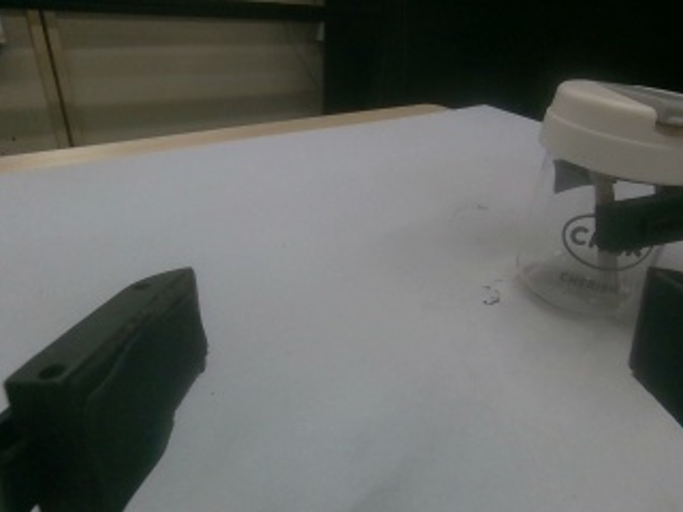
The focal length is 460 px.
Q: Find how much deeper the spot at pixel [65, 263] is than the spot at pixel [617, 391] in this image. Use a full sentence.
A: The front-to-back separation from the spot at pixel [617, 391] back to the spot at pixel [65, 263] is 0.058 meters.
Q: How far away from the viewer does the upright jar at pixel [564, 257] sit? Use a full sentence.
A: The distance from the camera to the upright jar at pixel [564, 257] is 0.247 meters.
Q: the depth at the spot at pixel [28, 293]? Use a full sentence.
A: The spot at pixel [28, 293] appears at a camera distance of 0.244 meters.
Q: Length of the straight line joining the upright jar at pixel [564, 257] and the spot at pixel [65, 263]? Use a full sentence.
A: The Euclidean distance from the upright jar at pixel [564, 257] to the spot at pixel [65, 263] measures 0.277 meters.
Q: Which is closer to where the photo was taken from, the spot at pixel [325, 336] or the spot at pixel [496, 254]? Use a full sentence.
A: Weighing the spot at pixel [325, 336] against the spot at pixel [496, 254] for camera distance, the nearer is the spot at pixel [325, 336].
Q: Please tell me whether the spot at pixel [165, 118] or the spot at pixel [485, 205] is farther from the camera. Use a full sentence.
A: Measured from the camera, the farther of the spot at pixel [165, 118] and the spot at pixel [485, 205] is the spot at pixel [165, 118].
Q: How far does the spot at pixel [485, 205] sit from the spot at pixel [165, 118]? Use a full sentence.
A: distance from the spot at pixel [165, 118] to the spot at pixel [485, 205] is roughly 1.472 meters
Q: How far apart, point to point, are the spot at pixel [28, 293] and the spot at pixel [496, 254]? Use a full sentence.
A: The estimated distance from the spot at pixel [496, 254] to the spot at pixel [28, 293] is 0.273 meters.
